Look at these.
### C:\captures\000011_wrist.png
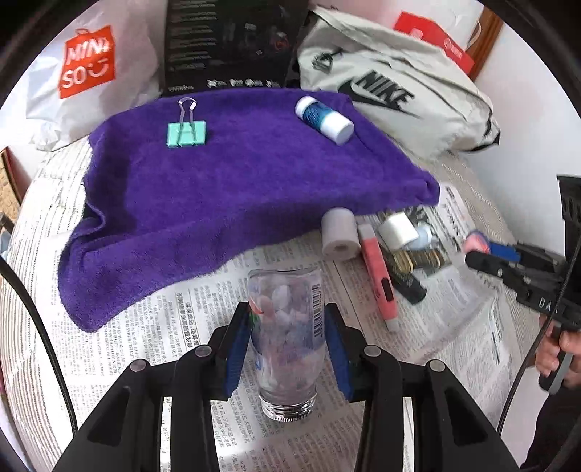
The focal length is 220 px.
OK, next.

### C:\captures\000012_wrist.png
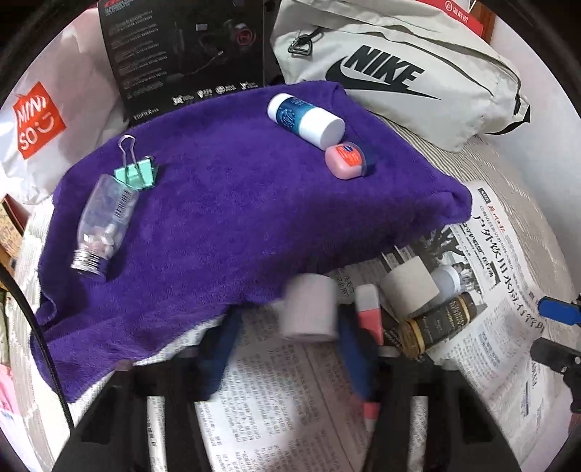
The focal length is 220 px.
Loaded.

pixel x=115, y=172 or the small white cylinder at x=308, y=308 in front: The small white cylinder at x=308, y=308
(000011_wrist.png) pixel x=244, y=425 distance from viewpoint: 10.2 centimetres
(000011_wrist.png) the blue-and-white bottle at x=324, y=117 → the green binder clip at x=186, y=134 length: 16.3 centimetres
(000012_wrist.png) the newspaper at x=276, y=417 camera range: 10.0 centimetres
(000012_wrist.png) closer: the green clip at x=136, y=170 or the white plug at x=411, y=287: The white plug
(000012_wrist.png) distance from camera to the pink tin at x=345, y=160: 16.2 centimetres
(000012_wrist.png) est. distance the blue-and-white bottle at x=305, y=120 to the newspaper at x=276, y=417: 22.4 centimetres
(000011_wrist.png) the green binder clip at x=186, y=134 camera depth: 19.5 centimetres
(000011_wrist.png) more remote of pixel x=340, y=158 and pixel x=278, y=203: Pixel x=340, y=158
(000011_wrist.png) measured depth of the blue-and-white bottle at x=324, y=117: 23.6 centimetres
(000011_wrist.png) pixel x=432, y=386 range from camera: 5.2 centimetres
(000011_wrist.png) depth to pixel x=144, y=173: 17.4 centimetres
